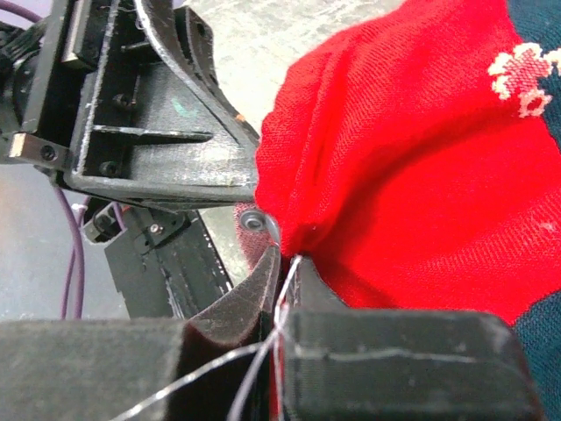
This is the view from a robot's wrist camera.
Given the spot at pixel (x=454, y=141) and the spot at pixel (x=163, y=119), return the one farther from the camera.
The spot at pixel (x=163, y=119)
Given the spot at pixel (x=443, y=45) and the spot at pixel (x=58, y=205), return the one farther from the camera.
The spot at pixel (x=58, y=205)
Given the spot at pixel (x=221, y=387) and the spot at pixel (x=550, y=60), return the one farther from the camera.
The spot at pixel (x=550, y=60)
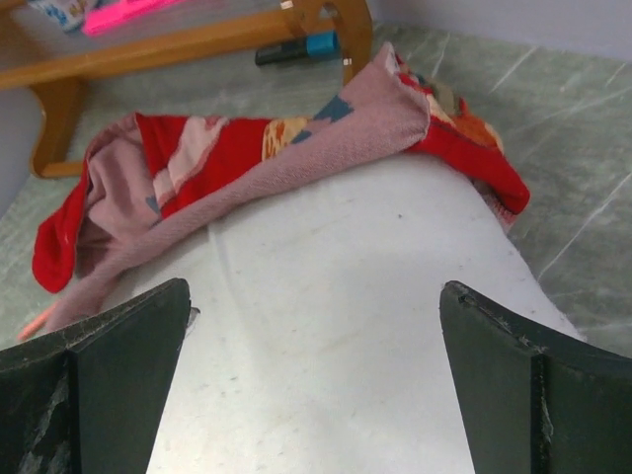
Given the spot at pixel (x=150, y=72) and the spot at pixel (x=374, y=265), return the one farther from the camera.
The spot at pixel (x=150, y=72)
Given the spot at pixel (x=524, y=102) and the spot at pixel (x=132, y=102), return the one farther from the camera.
The spot at pixel (x=132, y=102)
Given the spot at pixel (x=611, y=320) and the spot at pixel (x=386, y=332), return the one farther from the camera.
The spot at pixel (x=611, y=320)
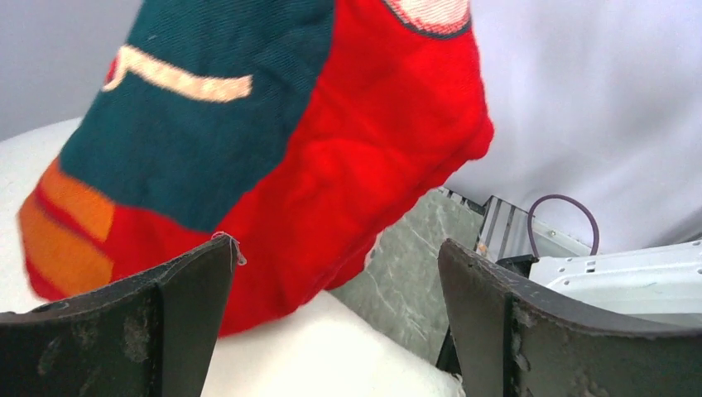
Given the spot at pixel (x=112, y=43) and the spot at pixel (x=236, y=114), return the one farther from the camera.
The spot at pixel (x=112, y=43)
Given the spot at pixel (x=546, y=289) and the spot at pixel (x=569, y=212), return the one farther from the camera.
The spot at pixel (x=569, y=212)
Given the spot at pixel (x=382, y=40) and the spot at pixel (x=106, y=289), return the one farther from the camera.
The spot at pixel (x=382, y=40)
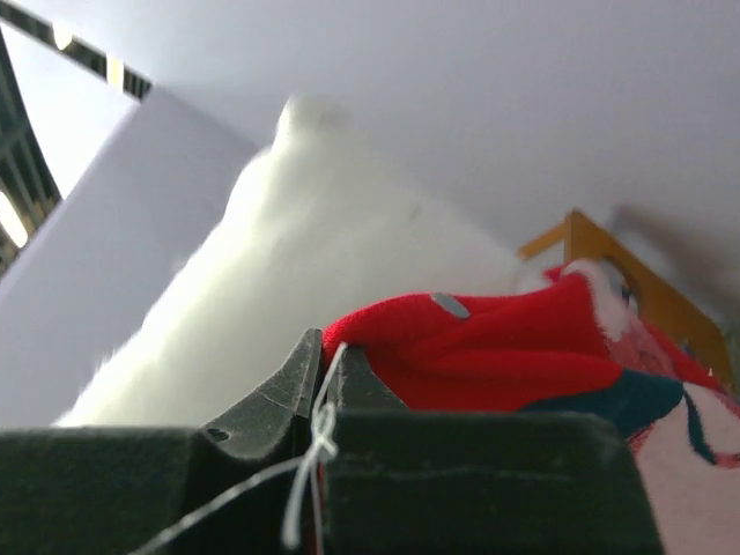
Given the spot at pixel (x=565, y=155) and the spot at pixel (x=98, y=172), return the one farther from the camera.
The spot at pixel (x=98, y=172)
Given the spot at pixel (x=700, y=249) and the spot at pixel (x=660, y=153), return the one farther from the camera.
The spot at pixel (x=700, y=249)
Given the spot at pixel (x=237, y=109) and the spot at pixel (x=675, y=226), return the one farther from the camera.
The spot at pixel (x=237, y=109)
